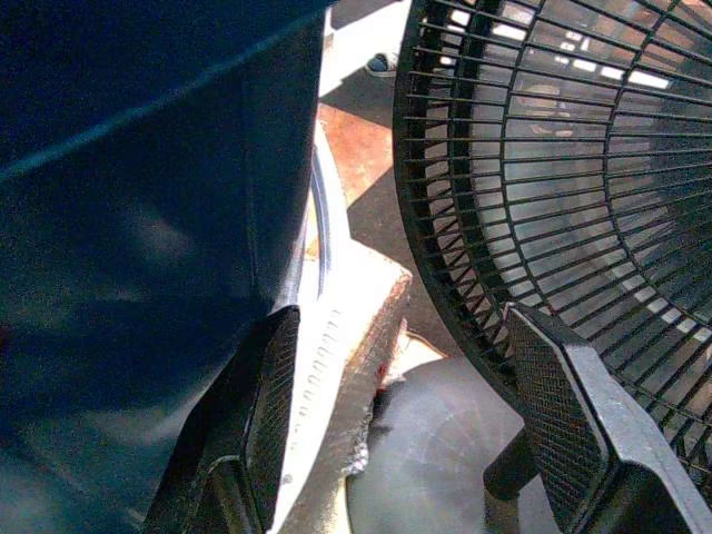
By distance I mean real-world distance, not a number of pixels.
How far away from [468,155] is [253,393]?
19.4cm

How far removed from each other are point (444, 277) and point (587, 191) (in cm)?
8.6

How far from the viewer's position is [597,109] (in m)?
0.209

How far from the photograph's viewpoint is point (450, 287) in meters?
0.259

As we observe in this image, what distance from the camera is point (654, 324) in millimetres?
218

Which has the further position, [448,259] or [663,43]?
[448,259]

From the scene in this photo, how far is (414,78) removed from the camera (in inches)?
9.04

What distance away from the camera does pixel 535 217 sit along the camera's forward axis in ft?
0.758

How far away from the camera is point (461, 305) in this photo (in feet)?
0.850

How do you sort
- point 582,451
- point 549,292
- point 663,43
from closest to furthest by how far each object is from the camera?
1. point 582,451
2. point 663,43
3. point 549,292

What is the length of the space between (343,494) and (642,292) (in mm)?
409

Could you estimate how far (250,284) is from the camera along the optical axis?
11.3cm

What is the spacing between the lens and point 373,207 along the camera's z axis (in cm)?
80.2

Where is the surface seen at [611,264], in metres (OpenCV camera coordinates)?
(0.130, 0.001, 0.225)

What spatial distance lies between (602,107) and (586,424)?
185 millimetres

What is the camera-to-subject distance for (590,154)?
21.6 cm

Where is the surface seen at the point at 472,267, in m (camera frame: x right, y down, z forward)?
(0.067, 0.003, 0.252)

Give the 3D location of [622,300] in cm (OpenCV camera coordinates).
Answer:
(13.5, 1.9, 22.4)

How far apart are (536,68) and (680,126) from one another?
6.9cm

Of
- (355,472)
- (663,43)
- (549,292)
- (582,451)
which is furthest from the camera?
(355,472)

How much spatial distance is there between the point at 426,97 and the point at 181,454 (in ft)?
0.663

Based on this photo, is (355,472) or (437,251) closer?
(437,251)

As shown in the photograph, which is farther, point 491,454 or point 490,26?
point 491,454
